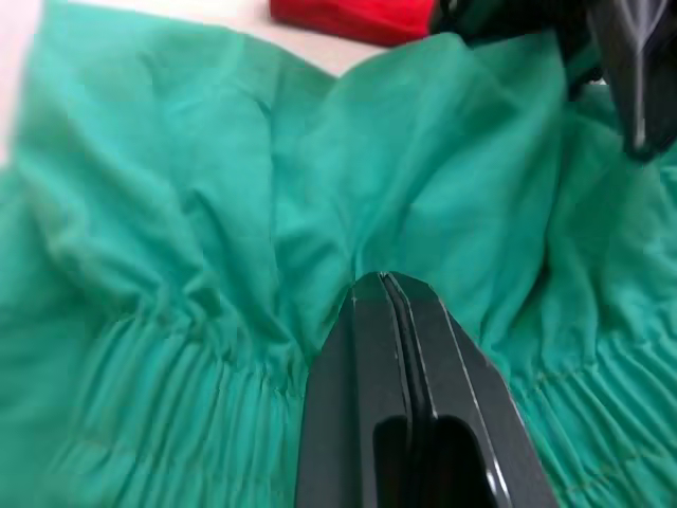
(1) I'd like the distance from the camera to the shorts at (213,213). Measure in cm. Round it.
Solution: The shorts at (213,213) sits about 9 centimeters away.
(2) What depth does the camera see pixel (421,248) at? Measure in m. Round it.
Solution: Its depth is about 0.10 meters.
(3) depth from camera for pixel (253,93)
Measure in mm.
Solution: Approximately 114 millimeters.
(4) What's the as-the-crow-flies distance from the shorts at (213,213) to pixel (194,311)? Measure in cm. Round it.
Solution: About 2 centimeters apart.
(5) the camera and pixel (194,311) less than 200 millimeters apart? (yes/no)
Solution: yes
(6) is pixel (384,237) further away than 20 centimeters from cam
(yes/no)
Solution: no
